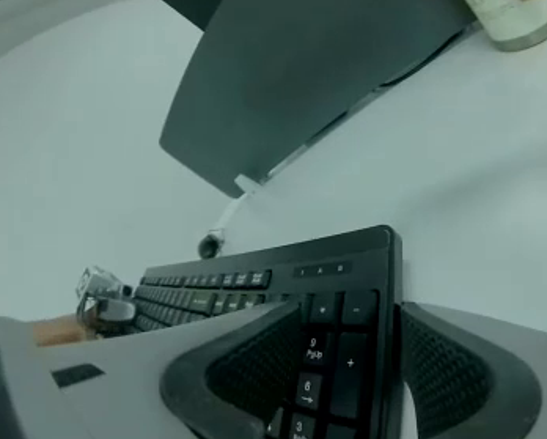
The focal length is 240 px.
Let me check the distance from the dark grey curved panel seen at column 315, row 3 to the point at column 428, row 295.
roughly 323 millimeters
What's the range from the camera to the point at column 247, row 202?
It's about 595 millimeters away.
